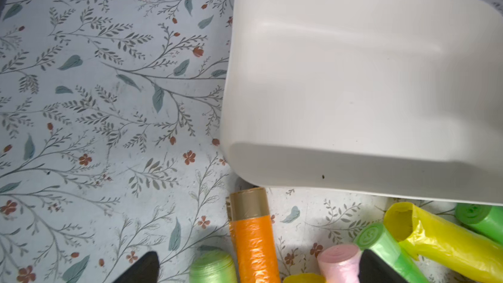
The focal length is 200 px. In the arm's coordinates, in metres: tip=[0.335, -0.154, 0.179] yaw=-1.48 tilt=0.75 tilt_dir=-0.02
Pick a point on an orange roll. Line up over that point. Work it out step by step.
Orange roll: pixel (256, 247)
Spot straight below the gripper: (245, 231)
Offset right in the picture ≈ 0.012 m
Offset up in the picture ≈ -0.016 m
Picture right, in the arm's axes = (cos(yaw), sin(yaw)) = (cos(-1.48), sin(-1.48)) = (0.091, -0.996)
Picture up, in the arm's axes = (-sin(yaw), cos(yaw)) = (0.996, 0.091)
Move = offset right × picture right + offset up × picture up = 0.012 × (0.091, -0.996) + (-0.016) × (0.996, 0.091) = (-0.015, -0.013) m
New position = tip + move = (0.335, -0.154) + (-0.015, -0.013) = (0.320, -0.167) m
Length of the move = √((-0.015)² + (-0.013)²) = 0.01985 m
Lined up to begin with (within 0.02 m)? 0.01985 < 0.02, so yes
